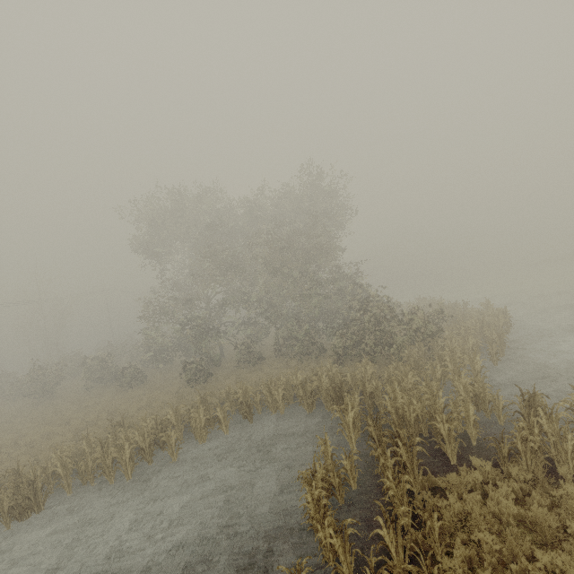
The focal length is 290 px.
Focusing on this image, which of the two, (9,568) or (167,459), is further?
(167,459)

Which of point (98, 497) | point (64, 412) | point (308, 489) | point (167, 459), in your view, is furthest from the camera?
point (64, 412)

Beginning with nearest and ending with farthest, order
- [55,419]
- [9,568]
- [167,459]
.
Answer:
[9,568] < [167,459] < [55,419]

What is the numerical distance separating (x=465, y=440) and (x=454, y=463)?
141 cm

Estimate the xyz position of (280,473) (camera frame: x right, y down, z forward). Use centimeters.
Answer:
(-25, 685, 1057)

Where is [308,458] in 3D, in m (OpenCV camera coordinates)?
(0.81, 6.61, 11.05)

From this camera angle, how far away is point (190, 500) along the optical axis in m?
10.2

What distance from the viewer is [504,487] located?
743cm

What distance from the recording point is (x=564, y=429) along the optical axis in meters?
7.81

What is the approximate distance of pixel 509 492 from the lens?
24.1ft

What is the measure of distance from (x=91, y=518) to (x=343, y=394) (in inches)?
415

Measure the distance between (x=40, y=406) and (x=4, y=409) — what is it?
17.2 ft

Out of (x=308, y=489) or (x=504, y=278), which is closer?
(x=308, y=489)

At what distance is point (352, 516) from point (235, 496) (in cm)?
410

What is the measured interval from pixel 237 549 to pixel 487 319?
69.5ft

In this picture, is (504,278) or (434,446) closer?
(434,446)

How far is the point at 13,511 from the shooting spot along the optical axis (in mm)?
11227

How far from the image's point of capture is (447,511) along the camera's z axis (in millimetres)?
7301

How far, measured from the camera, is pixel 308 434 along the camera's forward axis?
41.8 feet

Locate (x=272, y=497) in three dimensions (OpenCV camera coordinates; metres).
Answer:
(-0.49, 6.93, 9.45)

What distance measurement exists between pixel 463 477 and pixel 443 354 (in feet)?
26.3

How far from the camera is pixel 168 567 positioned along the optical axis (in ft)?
25.4
